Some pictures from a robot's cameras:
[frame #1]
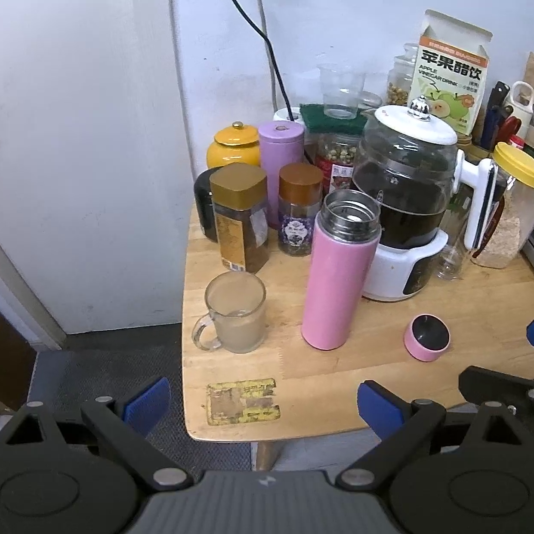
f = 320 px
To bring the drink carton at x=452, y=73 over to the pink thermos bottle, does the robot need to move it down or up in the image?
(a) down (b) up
a

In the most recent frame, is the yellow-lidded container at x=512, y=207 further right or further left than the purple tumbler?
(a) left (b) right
b

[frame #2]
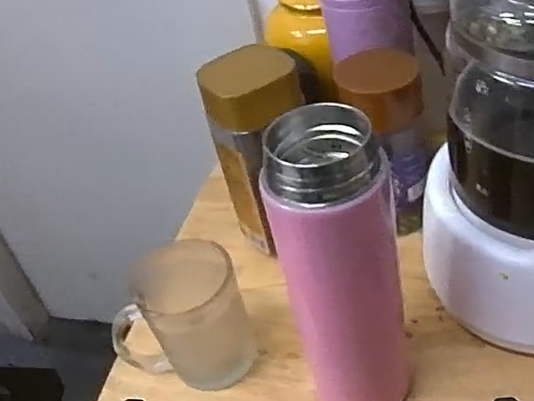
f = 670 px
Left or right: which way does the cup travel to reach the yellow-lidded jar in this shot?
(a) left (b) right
b

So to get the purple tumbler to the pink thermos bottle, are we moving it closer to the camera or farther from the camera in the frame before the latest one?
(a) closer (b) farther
a

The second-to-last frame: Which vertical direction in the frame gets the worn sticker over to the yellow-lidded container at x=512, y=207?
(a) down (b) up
b

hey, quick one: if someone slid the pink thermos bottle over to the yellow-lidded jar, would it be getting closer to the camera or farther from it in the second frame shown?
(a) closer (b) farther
b

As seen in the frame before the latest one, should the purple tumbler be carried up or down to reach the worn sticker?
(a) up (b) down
b

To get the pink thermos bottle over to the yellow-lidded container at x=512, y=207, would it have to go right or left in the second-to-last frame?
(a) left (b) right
b

